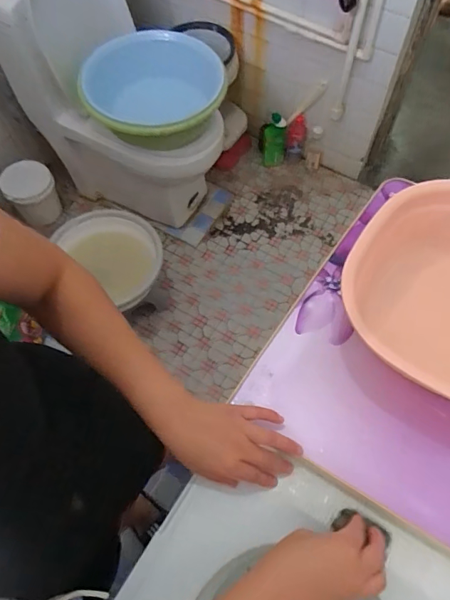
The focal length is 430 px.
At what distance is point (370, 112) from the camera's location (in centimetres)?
156.3

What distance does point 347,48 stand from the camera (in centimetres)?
139.7

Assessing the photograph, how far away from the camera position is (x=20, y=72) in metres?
1.35

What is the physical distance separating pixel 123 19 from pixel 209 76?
0.30m

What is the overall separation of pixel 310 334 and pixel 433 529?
9.96 inches

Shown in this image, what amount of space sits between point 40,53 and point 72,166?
20.04 inches

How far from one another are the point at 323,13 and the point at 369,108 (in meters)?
0.36

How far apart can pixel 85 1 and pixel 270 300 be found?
1076mm

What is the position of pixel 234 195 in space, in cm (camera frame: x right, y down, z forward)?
(4.4, -43.5, 181.1)

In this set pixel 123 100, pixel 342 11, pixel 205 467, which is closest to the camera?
pixel 205 467

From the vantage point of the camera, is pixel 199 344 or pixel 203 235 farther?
pixel 203 235

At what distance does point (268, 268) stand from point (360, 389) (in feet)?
3.84

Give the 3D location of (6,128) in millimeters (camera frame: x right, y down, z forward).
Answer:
(-794, -621, 1628)

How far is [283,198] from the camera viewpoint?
1805mm

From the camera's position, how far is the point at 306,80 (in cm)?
157.3

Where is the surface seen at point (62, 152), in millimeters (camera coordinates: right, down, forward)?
(-626, -567, 1714)

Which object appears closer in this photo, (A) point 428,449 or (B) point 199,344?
(A) point 428,449

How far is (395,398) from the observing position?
0.50 metres

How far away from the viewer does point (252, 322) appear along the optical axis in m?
1.56

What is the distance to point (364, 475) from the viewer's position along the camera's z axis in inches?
18.05

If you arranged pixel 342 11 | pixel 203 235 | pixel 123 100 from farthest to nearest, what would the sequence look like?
1. pixel 203 235
2. pixel 123 100
3. pixel 342 11

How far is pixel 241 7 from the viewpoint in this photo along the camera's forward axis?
151.3 cm
